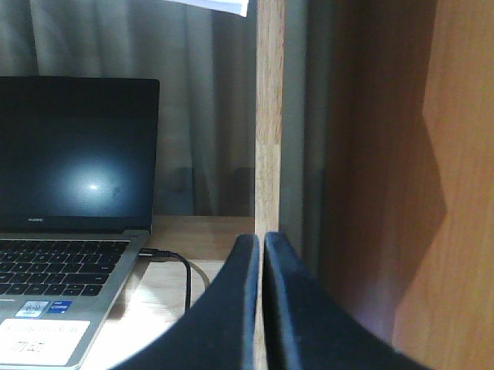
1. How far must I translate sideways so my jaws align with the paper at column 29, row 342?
Left: 0.200 m
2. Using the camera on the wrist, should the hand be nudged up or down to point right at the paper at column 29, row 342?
Down
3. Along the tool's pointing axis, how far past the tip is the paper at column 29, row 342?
0.171 m
